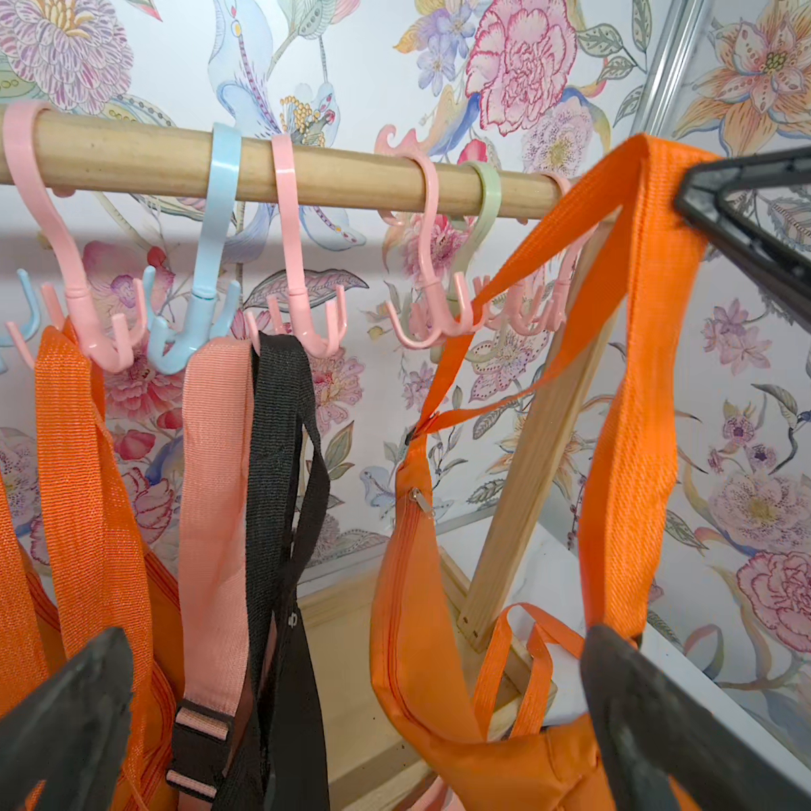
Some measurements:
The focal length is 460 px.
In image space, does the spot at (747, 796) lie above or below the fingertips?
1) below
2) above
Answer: 1
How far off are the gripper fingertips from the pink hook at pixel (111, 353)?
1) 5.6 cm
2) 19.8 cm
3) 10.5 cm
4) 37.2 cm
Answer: 2
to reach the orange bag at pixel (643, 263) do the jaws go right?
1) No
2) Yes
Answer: 2
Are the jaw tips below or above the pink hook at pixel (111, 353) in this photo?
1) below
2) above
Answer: 1
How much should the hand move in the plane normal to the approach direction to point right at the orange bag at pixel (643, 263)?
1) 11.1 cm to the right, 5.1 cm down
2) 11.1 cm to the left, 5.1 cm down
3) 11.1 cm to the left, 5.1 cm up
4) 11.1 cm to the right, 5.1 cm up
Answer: 4
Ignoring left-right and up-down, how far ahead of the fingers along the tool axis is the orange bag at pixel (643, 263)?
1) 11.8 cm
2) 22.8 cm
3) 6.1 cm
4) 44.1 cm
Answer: 1
